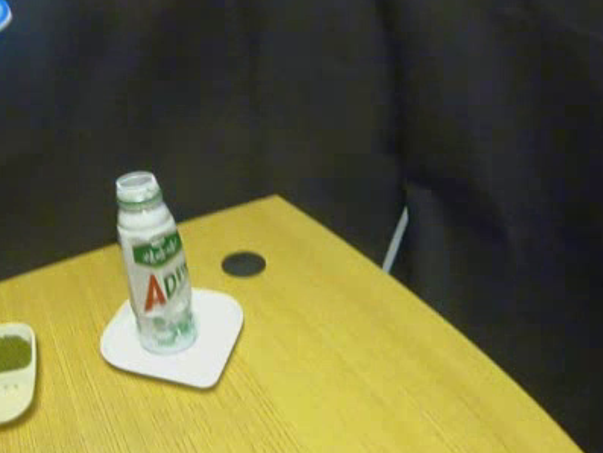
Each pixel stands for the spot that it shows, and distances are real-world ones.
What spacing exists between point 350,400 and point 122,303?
30.9cm

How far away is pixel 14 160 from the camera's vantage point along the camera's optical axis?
0.560 m

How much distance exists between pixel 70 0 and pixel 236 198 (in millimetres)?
417

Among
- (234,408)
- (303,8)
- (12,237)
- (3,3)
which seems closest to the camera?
(234,408)

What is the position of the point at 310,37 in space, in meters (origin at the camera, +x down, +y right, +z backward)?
(-0.322, 0.042, -0.708)

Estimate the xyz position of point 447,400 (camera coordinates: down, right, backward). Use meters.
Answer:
(0.171, 0.150, -0.437)

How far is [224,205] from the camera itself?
78.1cm

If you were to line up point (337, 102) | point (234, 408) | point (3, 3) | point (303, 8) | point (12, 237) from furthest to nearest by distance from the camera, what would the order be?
point (337, 102), point (303, 8), point (12, 237), point (3, 3), point (234, 408)

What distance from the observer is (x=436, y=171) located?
78.6cm

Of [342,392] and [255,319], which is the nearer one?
[342,392]

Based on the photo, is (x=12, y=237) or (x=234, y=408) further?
(x=12, y=237)

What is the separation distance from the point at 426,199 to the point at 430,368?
410 millimetres

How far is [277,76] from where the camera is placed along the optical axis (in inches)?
28.31

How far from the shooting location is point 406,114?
31.03 inches

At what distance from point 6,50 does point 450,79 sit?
0.592m

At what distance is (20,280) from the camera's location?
2.005ft

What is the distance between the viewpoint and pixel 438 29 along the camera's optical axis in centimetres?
66.3

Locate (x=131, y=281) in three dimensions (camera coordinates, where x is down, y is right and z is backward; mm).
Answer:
(58, -157, -441)

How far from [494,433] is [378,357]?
0.151 m

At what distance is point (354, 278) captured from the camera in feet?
2.067

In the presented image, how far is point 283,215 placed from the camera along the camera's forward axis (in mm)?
801

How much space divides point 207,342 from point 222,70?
436mm
